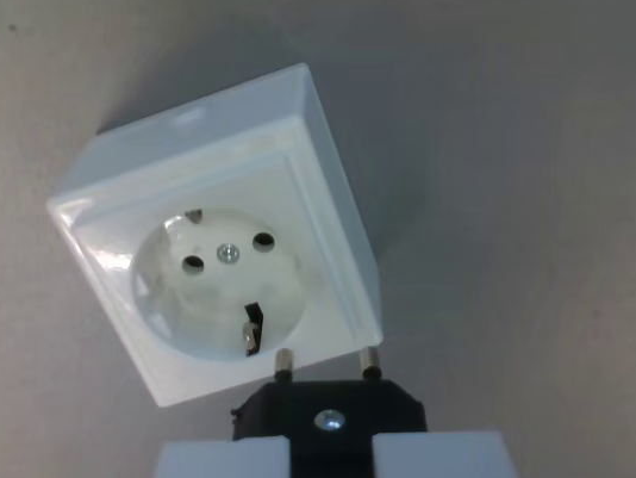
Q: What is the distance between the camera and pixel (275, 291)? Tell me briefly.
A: 6.9 in, roughly.
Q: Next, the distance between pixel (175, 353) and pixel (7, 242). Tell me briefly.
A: Around 3.0 in, point to point.
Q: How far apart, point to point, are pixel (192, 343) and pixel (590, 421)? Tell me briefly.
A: Around 5.8 in, point to point.
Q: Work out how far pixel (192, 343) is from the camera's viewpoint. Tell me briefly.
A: Roughly 6.7 in from the viewpoint.
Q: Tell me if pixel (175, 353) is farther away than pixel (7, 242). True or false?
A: false
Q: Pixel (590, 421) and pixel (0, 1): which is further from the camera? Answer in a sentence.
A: Pixel (590, 421) is the more distant one.
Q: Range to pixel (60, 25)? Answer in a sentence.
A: It's 7.3 in away.
